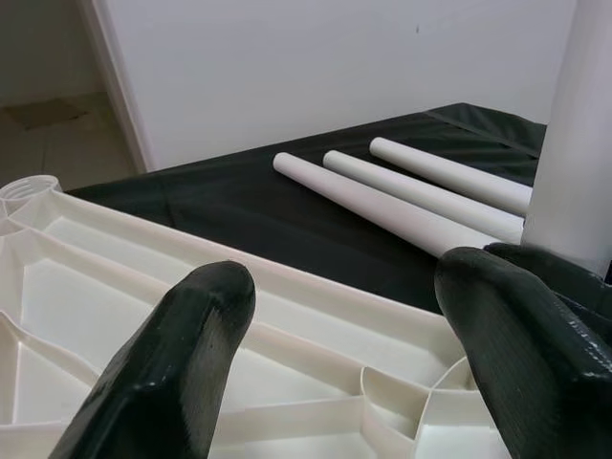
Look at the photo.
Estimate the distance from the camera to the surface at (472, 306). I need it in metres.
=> About 0.085 m
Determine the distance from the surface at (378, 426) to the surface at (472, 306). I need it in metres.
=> About 0.147 m
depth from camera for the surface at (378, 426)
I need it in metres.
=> About 0.204 m
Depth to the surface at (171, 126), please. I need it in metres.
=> About 0.598 m
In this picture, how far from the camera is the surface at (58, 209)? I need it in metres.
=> About 0.415 m
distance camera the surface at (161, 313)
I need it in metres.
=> About 0.070 m
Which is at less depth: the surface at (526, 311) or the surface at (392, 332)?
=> The surface at (526, 311)
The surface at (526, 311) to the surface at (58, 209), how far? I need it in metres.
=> About 0.464 m
